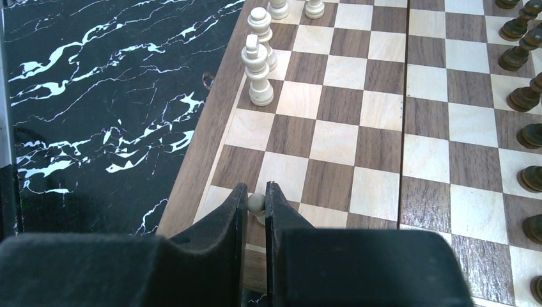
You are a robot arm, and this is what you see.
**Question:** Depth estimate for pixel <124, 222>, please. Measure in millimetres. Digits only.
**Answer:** 203

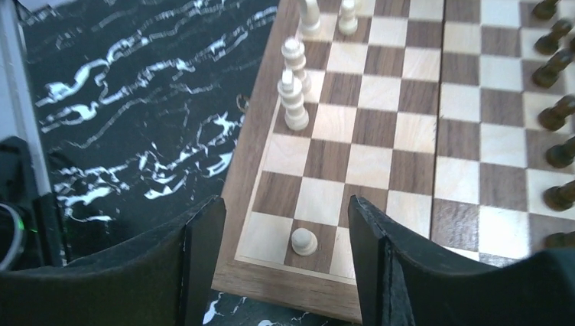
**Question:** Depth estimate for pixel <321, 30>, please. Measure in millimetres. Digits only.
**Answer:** 284

